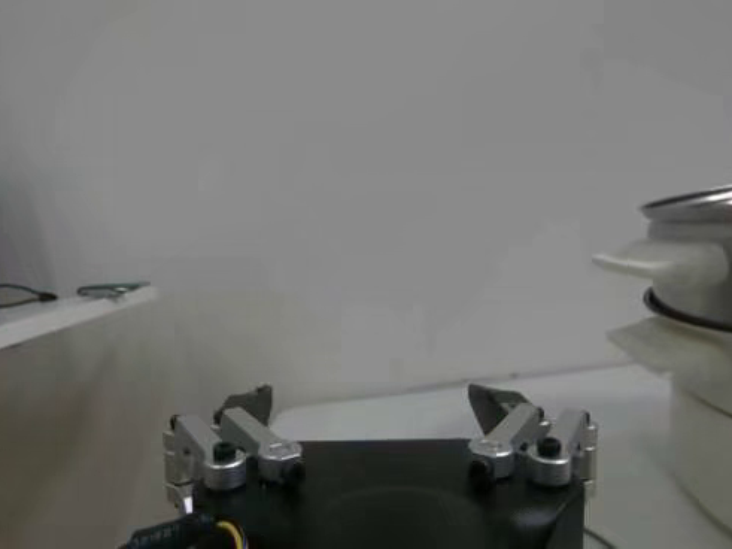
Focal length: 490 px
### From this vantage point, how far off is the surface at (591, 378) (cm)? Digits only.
61.4

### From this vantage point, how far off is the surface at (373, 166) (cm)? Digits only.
65.5

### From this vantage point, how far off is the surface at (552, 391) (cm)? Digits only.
59.0

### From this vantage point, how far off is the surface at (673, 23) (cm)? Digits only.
60.2

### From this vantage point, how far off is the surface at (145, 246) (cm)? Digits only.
69.5

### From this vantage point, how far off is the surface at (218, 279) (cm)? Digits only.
69.1

